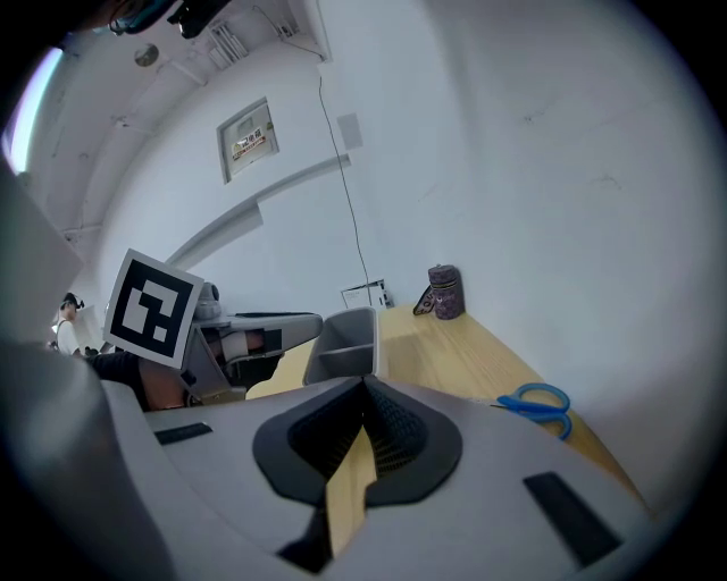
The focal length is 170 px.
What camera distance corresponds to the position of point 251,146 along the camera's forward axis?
85.1 cm

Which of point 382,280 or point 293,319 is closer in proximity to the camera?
point 293,319

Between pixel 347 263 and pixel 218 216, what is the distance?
100.0cm

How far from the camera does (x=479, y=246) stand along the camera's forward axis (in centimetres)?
20.9

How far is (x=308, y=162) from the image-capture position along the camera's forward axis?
857mm

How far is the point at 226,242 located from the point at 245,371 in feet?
4.678

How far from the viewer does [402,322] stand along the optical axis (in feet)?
1.182

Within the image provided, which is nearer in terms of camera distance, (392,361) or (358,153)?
(392,361)

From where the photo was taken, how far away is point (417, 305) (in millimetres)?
365

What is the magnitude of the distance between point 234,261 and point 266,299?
0.400m

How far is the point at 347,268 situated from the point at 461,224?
893 millimetres

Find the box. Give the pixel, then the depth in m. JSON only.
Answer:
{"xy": [348, 340], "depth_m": 0.280}

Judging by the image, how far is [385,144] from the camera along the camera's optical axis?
1.410ft

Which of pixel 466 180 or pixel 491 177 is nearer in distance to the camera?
pixel 491 177

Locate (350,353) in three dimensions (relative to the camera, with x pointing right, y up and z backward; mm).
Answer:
(-17, -79, -212)

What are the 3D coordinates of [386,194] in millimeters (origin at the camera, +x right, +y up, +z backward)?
(95, 410, -663)

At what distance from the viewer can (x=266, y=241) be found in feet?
3.622

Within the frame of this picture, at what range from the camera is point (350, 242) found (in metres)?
1.038
